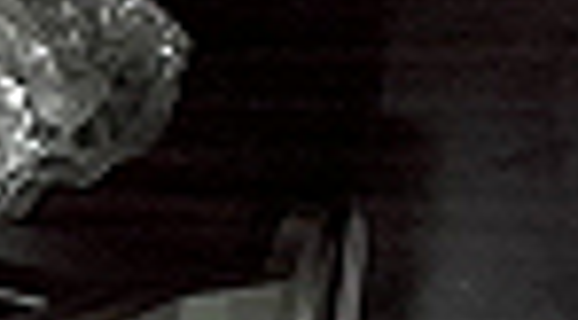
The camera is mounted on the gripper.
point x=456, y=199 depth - 38.2 cm
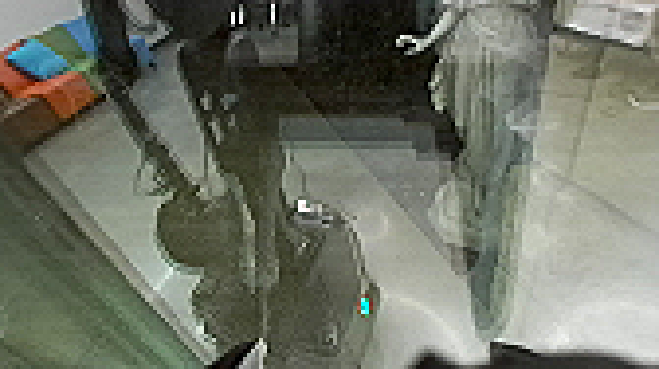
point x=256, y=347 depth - 12.8 cm
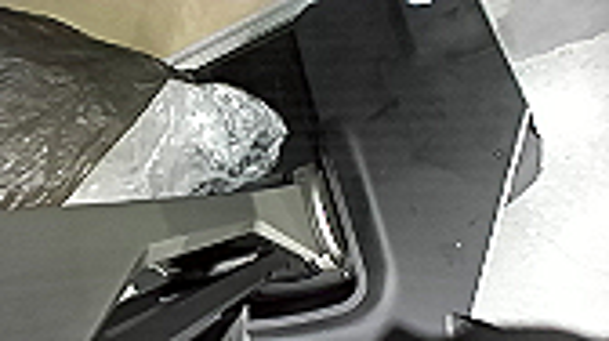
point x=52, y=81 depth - 24.0 cm
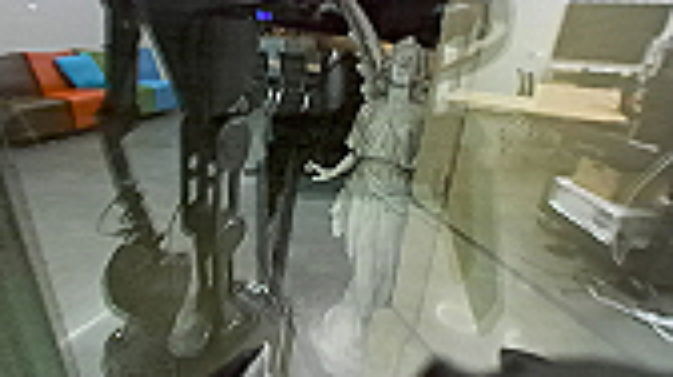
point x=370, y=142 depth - 122.6 cm
